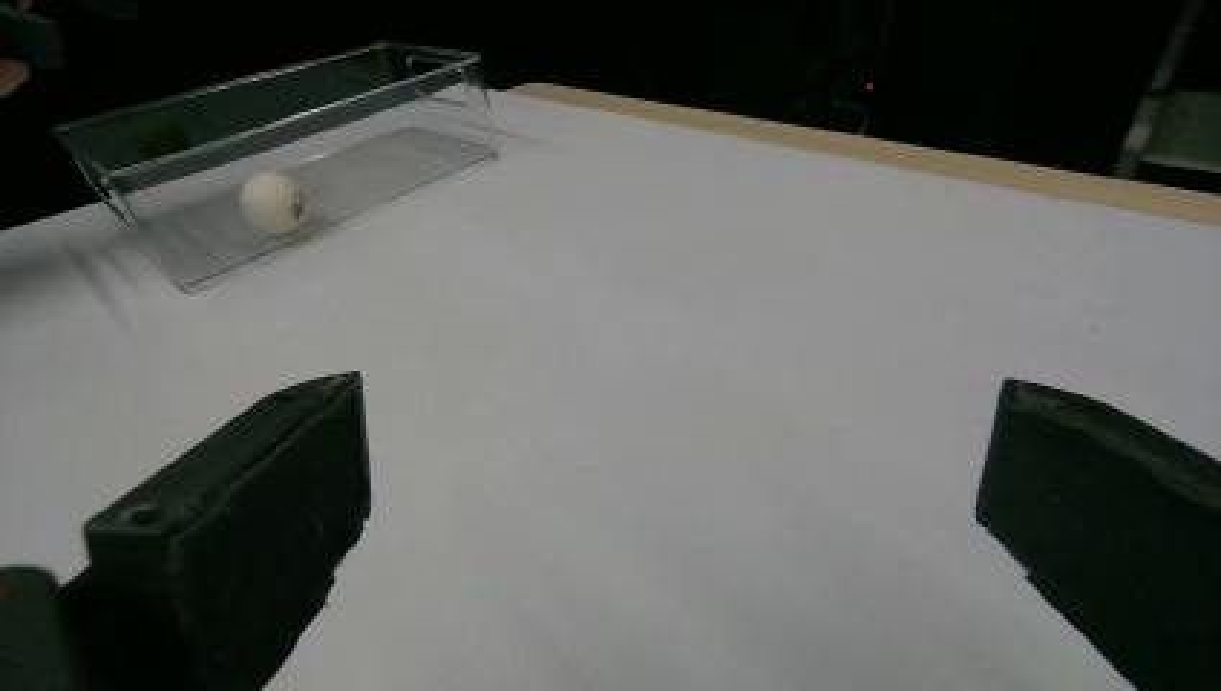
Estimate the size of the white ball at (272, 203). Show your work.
Real span: about 3.8 cm
Endpoints: (272, 174), (272, 231)
Span in the image = 231 - 174 = 57 px
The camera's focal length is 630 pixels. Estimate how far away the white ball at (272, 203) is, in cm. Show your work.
Depth = focal length * real span / span in the image = 630 * 3.8 / 57 = 42.0 cm
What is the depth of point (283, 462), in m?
0.068
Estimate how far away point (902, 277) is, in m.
0.315
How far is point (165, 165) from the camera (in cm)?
35.5
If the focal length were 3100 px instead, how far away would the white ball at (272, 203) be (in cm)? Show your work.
Depth = focal length * real span / span in the image = 3100 * 3.8 / 57 = 206.7 cm
